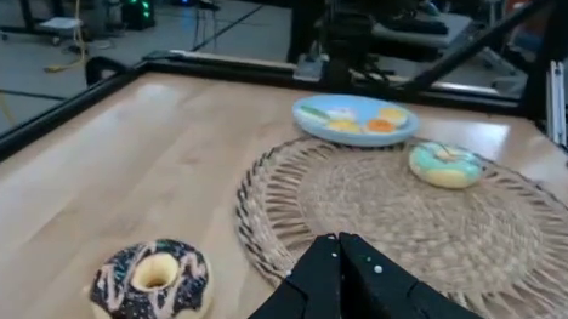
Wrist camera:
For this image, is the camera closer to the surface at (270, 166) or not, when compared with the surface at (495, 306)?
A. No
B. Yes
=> A. No
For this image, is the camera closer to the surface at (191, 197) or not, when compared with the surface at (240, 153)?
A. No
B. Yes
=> B. Yes
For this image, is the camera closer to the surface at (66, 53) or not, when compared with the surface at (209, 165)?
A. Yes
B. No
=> B. No
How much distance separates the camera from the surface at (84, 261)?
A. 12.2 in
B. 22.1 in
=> A. 12.2 in
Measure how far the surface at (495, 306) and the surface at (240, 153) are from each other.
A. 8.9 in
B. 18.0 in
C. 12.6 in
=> C. 12.6 in
